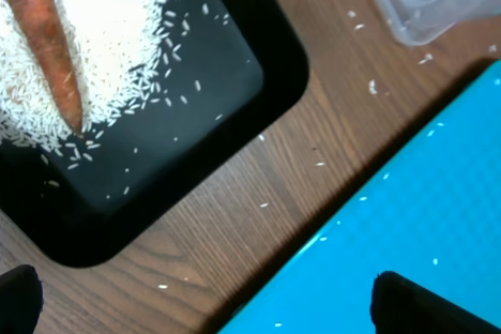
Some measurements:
If the hand keeps moving straight where it points, how far until the fingertips are level with the tray near (167, 145)?

140 mm forward.

Is the tray near (167, 145) right of the gripper or left of it?

From what I can see, left.

